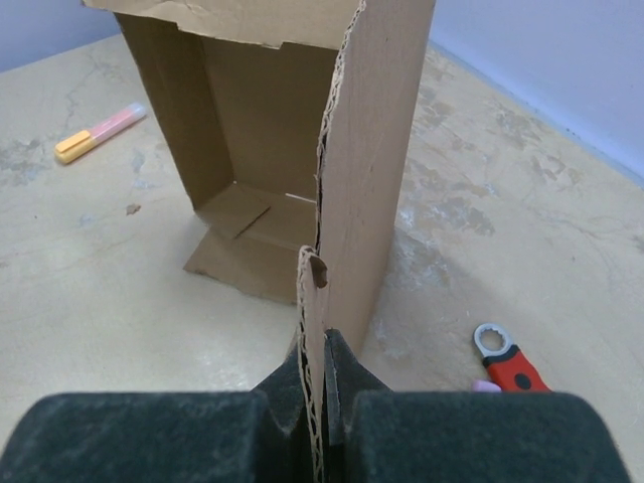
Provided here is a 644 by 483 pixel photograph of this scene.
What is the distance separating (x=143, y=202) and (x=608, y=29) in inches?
21.42

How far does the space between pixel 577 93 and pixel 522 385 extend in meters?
0.388

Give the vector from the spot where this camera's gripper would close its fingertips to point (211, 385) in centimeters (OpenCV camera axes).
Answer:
(-9.2, 9.2, 21.4)

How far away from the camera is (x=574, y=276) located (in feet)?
1.361

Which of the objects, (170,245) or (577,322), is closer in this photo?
(577,322)

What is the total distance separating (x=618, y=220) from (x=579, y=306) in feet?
0.409

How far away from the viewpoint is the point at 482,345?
0.369 metres

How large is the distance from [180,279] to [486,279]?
0.963ft

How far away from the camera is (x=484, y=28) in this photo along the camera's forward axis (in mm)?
601

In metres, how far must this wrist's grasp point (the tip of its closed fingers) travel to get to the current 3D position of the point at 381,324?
0.253

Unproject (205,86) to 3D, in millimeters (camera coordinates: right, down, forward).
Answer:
(-99, -132, 374)

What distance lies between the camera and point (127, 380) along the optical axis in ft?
1.200

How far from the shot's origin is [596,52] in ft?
1.622

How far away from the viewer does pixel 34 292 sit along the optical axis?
417mm

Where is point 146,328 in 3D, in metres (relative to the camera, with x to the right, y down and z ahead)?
(-0.158, 0.078, 0.393)

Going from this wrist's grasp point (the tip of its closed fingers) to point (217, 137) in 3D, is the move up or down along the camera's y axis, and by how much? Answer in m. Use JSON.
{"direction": "up", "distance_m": 0.128}

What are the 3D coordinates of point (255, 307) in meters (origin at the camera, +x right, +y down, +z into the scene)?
(-0.061, 0.061, 0.402)

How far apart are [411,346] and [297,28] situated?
0.269m

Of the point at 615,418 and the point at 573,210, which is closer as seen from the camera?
the point at 615,418

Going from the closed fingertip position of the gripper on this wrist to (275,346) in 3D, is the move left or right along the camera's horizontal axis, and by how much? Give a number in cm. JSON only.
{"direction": "left", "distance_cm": 4.1}

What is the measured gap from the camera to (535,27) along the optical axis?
0.540 meters

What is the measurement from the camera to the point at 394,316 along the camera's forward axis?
0.395m

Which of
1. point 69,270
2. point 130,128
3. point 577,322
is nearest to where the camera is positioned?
point 577,322

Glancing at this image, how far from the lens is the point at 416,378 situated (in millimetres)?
362

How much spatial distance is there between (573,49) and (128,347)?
0.584 meters

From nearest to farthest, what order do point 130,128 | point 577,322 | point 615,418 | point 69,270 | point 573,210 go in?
point 615,418 < point 577,322 < point 69,270 < point 573,210 < point 130,128

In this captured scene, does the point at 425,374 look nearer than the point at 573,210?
Yes
